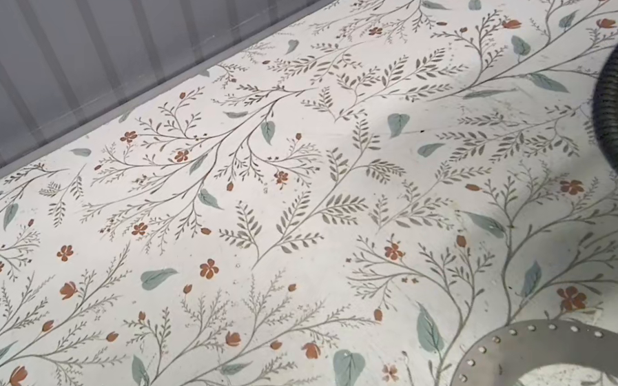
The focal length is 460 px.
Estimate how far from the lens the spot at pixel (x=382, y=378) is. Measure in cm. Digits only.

33.1

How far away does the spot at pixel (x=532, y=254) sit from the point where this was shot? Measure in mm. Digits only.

383

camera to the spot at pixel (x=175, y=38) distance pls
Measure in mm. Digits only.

547

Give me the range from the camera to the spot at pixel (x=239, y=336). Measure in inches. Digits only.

13.6

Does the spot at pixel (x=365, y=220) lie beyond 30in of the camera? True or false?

False.

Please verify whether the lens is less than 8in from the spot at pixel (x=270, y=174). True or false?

False.

